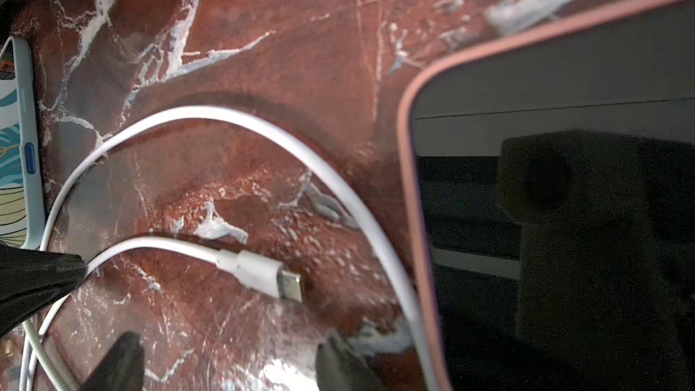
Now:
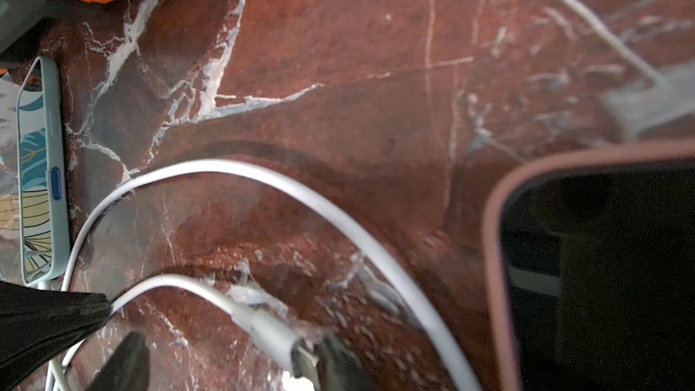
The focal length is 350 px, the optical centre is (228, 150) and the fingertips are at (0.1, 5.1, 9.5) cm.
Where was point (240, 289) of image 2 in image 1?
[206, 226]
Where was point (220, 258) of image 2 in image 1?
[188, 202]
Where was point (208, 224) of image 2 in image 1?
[177, 173]
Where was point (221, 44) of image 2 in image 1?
[186, 6]
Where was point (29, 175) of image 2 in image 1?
[2, 171]
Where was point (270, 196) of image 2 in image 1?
[231, 136]
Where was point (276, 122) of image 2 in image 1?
[236, 71]
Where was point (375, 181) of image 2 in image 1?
[318, 109]
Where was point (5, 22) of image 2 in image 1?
out of view
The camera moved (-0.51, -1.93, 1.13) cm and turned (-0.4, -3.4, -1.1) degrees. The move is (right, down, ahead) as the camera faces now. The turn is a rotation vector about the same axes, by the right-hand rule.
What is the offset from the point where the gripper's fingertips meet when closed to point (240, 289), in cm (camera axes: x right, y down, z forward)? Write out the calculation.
Match in image 1: (206, 226)
Lens distortion: small
Corrected for the turn = (206, 226) rotated by (0.4, 3.4, 1.1) degrees = (225, 223)
Disparity in y = 223 − 289 = -66 px
Pixels from centre = 223 − 150 = 73 px
Depth = (focal length × move down − pixels from centre × move ahead) / disparity = (350 × (-1.93) − 73 × 1.13) / (-66) = (-675.5 − 82.49) / (-66) = -757.99 / (-66) = 11.5 cm
Right of the camera ≈ 0.4 cm
Down from the camera ≈ 4.2 cm
Offset = (right, down, depth) − fingertips = (0.4, 4.2, 11.5) − (0.1, 5.1, 9.5) = (0.3, -0.9, 2.0) cm
Would the fingertips close on that exact spot? no
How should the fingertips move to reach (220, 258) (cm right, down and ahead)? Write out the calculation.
Match in image 1: (188, 202)
Lens distortion: small
Corrected for the turn = (188, 202) rotated by (0.4, 3.4, 1.1) degrees = (208, 199)
Disparity in y = 199 − 258 = -59 px
Pixels from centre = 199 − 150 = 49 px
Depth = (focal length × move down − pixels from centre × move ahead) / disparity = (350 × (-1.93) − 49 × 1.13) / (-59) = (-675.5 − 55.37) / (-59) = -730.87 / (-59) = 12.4 cm
Right of the camera ≈ -0.3 cm
Down from the camera ≈ 3.6 cm
Offset = (right, down, depth) − fingertips = (-0.3, 3.6, 12.4) − (0.1, 5.1, 9.5) = (-0.4, -1.5, 2.9) cm
Would the fingertips close on that exact spot? no
